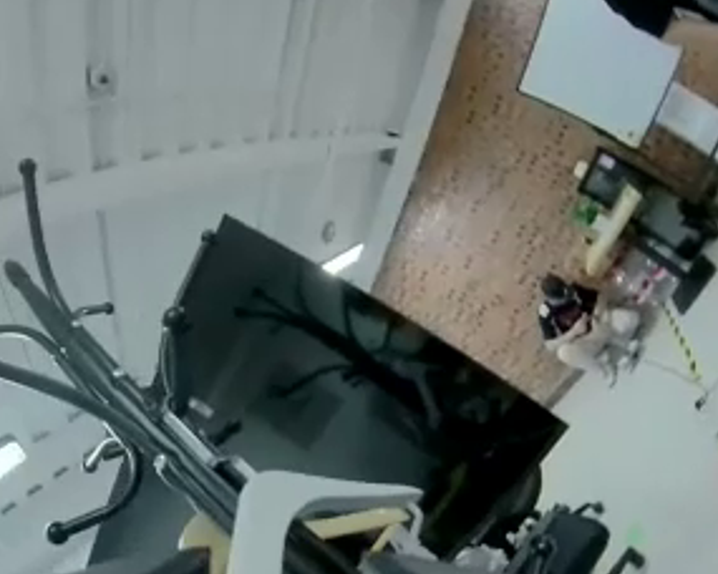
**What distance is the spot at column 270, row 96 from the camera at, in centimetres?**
232.3

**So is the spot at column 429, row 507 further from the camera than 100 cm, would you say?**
no

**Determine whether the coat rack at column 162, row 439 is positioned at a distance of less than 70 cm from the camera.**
yes

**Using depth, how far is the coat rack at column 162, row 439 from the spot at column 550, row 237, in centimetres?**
369.6

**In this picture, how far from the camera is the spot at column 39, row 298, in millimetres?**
364

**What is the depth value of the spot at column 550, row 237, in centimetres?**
339.9

